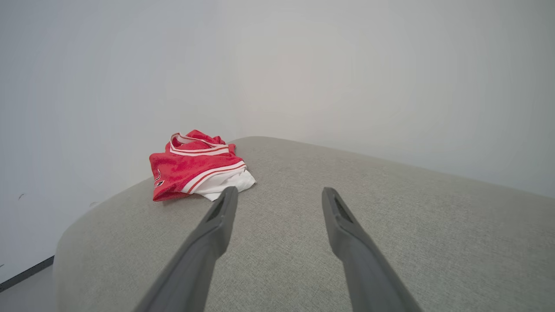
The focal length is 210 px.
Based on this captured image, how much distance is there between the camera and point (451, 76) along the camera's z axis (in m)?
0.43

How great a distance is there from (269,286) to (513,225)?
268 millimetres

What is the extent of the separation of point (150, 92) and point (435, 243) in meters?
1.04

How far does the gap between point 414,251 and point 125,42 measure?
42.16 inches

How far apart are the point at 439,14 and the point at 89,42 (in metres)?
1.07

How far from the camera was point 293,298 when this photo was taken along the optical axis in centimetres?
18.9

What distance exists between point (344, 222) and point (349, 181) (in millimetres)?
264

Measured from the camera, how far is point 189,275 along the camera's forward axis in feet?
0.21

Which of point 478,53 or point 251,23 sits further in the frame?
point 251,23

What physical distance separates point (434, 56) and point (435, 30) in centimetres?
4.9

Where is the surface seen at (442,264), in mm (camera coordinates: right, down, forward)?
(154, 101, 190)

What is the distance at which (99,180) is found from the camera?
924mm

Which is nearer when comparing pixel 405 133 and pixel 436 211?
pixel 436 211

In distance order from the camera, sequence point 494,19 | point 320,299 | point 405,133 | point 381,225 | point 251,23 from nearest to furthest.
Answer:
point 320,299 → point 381,225 → point 494,19 → point 405,133 → point 251,23

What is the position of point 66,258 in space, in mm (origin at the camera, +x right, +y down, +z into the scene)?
(-325, 161, 318)

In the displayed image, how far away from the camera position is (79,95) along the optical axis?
2.615 feet

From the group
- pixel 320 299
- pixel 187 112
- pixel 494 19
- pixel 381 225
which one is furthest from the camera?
pixel 187 112

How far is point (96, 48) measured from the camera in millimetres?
770

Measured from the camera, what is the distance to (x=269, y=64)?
736mm

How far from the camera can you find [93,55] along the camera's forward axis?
2.539ft

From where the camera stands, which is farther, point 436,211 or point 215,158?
point 215,158

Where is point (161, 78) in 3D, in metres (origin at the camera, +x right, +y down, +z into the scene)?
(-0.482, -0.324, 0.904)

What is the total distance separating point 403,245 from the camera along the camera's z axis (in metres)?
0.21
